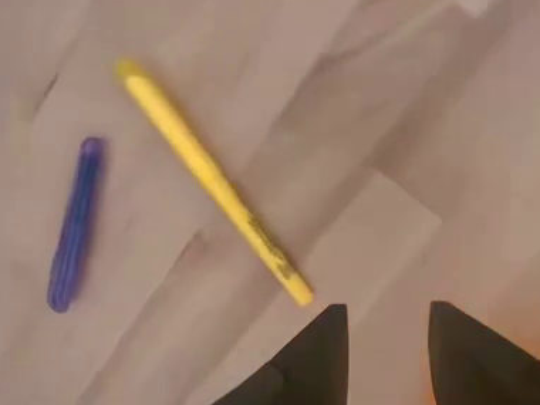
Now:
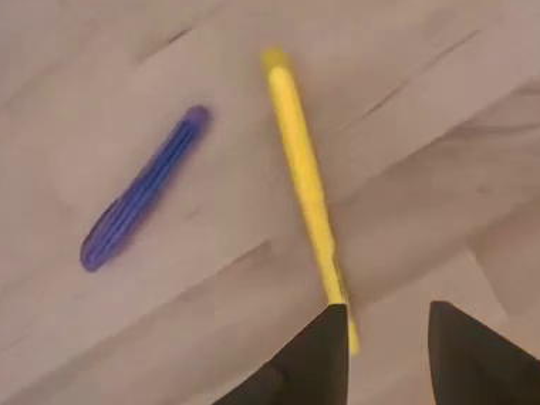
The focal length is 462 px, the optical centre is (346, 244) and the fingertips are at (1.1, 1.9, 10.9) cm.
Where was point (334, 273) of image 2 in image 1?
[257, 236]
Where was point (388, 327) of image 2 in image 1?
[332, 269]
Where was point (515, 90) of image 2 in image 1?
[355, 7]
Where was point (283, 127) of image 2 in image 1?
[158, 125]
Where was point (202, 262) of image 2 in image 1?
[151, 268]
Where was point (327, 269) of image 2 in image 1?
[251, 235]
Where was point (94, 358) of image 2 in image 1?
[103, 383]
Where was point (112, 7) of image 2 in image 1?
out of view
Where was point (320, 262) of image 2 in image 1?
[242, 231]
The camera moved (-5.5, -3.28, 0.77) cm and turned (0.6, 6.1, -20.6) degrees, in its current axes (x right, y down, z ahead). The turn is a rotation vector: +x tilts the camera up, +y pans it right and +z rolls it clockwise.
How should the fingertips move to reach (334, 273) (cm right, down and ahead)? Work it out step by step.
Match in image 1: (257, 236)
Lens distortion: small
Without the rotation = (257, 236) rotated by (-0.6, -6.1, 20.6) degrees = (214, 200)
Disparity in x = 214 − 334 = -120 px
Pixels from centre = 214 − 346 = -132 px
Depth = (focal length × move right − pixels from centre × move ahead) ÷ disparity = (462 × (-5.5) − (-132) × 0.77) ÷ (-120) = (-2541 − (-101.64)) ÷ (-120) = -2439.36 ÷ (-120) = 20.3 cm
Right of the camera = (x − centre x) × depth ÷ focal length = (334 − 346) × 20.3 ÷ 462 = -0.5 cm
Down from the camera = (y − centre y) × depth ÷ focal length = (273 − 244) × 20.3 ÷ 462 = 1.3 cm
From the fingertips = (right, down, depth) − fingertips = (-0.5, 1.3, 20.3) − (1.1, 1.9, 10.9) = (-1.6, -0.6, 9.4) cm
Would closing now pinch that exact spot? no
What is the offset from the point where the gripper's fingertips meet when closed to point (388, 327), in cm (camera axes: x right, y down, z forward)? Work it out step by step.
Match in image 1: (332, 269)
Lens distortion: small
Without the rotation = (332, 269) rotated by (-0.6, -6.1, 20.6) degrees = (275, 259)
Disparity in x = 275 − 388 = -113 px
Pixels from centre = 275 − 346 = -71 px
Depth = (focal length × move right − pixels from centre × move ahead) ÷ disparity = (462 × (-5.5) − (-71) × 0.77) ÷ (-113) = (-2541 − (-54.67)) ÷ (-113) = -2486.33 ÷ (-113) = 22.0 cm
Right of the camera = (x − centre x) × depth ÷ focal length = (388 − 346) × 22.0 ÷ 462 = 2.0 cm
Down from the camera = (y − centre y) × depth ÷ focal length = (327 − 244) × 22.0 ÷ 462 = 4.0 cm
From the fingertips = (right, down, depth) − fingertips = (2.0, 4.0, 22.0) − (1.1, 1.9, 10.9) = (0.9, 2.1, 11.1) cm
Would closing now pinch that exact spot? no
